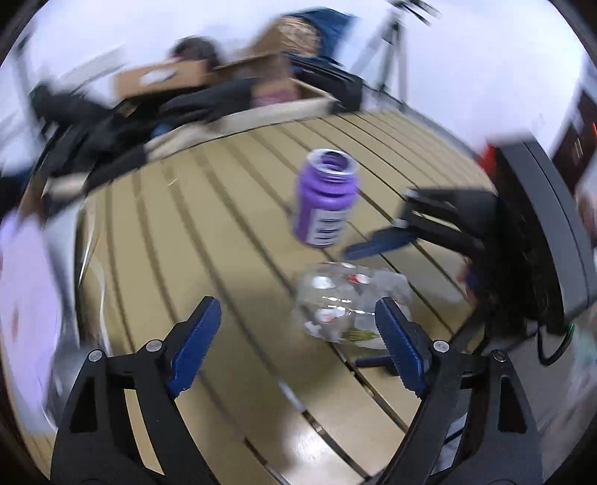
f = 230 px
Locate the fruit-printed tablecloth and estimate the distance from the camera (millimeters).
Not found.

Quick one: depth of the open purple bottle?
~197 millimeters.

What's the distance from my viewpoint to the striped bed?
Not in frame.

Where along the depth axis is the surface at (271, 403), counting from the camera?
~161 millimeters.

